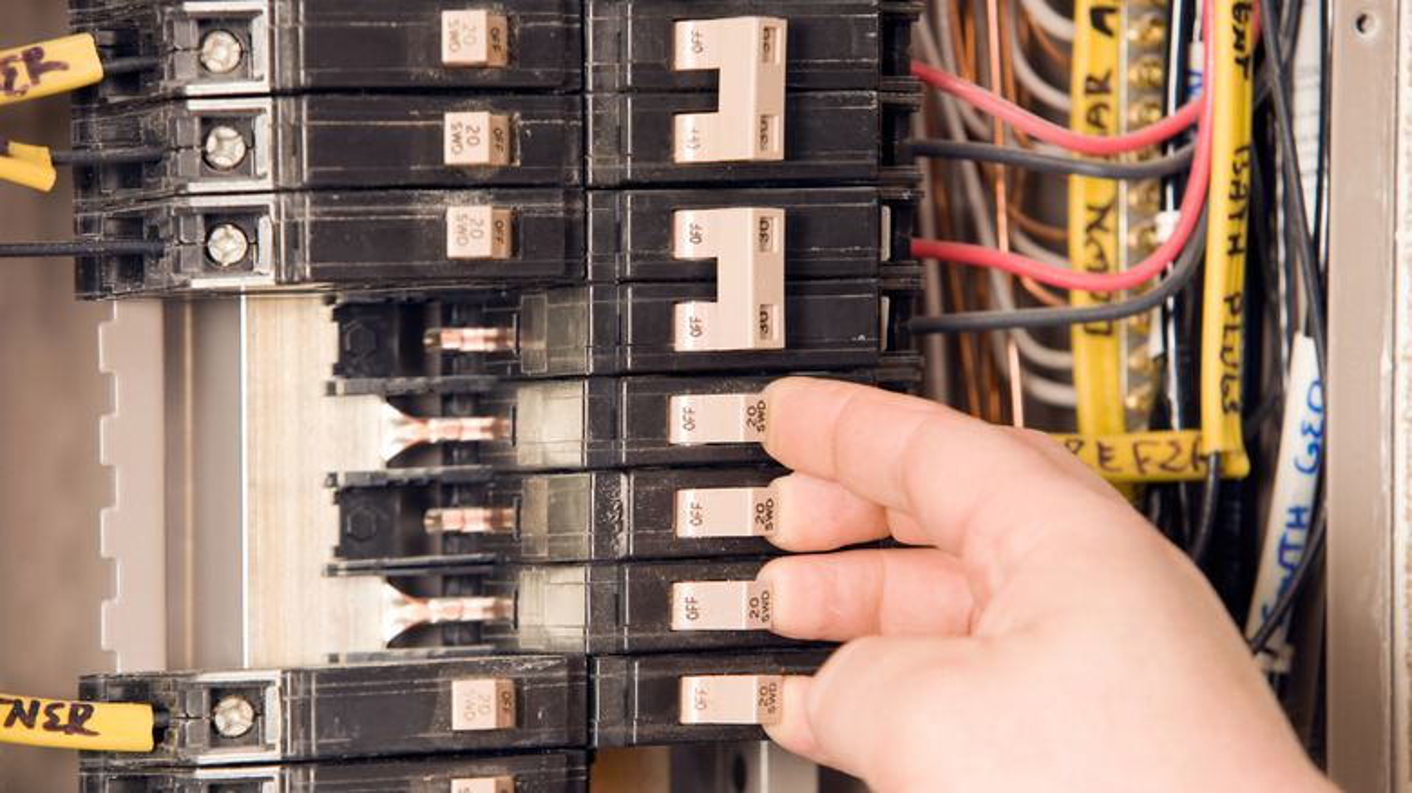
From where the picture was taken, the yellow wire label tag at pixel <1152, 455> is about 53 cm away.
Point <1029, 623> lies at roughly 40 cm from the camera.
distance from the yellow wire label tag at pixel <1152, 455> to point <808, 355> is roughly 11 cm
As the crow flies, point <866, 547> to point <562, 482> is 8 cm.
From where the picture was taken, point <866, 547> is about 49 cm away.
